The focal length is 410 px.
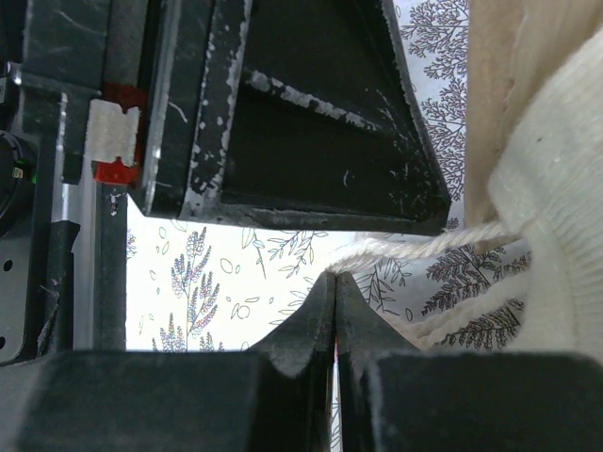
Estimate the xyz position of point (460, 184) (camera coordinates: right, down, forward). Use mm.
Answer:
(65, -17, 162)

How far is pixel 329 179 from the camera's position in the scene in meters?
0.092

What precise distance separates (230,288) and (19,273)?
12.3 centimetres

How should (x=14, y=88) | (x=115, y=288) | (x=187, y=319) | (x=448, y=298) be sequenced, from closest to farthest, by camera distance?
(x=448, y=298) < (x=187, y=319) < (x=115, y=288) < (x=14, y=88)

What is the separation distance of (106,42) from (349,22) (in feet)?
0.157

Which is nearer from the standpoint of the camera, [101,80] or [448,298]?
[101,80]

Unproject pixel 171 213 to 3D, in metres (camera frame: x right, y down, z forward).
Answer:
(-0.020, -0.002, 0.067)

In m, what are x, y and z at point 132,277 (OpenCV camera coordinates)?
(-0.083, 0.026, 0.209)

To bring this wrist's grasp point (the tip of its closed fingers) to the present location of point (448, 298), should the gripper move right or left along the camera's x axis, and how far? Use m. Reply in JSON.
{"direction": "right", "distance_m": 0.043}

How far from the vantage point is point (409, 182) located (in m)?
0.106

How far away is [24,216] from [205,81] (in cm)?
22.2

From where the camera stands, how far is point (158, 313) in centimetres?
19.8

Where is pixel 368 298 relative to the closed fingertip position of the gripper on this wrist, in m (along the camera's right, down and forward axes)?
(0.015, 0.010, 0.015)

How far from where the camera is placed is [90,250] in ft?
0.760

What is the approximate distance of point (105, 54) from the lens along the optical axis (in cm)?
6.8

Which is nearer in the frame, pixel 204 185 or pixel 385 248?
pixel 204 185

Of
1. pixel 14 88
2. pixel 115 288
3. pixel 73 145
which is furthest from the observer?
pixel 14 88

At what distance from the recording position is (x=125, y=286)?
0.698 ft

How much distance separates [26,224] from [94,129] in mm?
206

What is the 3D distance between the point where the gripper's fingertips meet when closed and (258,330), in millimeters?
48

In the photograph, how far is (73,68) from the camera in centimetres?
6.6

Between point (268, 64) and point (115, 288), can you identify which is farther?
point (115, 288)

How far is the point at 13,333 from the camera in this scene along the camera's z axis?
21.7 centimetres

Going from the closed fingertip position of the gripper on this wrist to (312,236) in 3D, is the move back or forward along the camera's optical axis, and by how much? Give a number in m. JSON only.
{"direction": "forward", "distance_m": 0.031}

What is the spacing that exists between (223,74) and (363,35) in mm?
40

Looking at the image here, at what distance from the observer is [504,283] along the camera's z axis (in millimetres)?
145
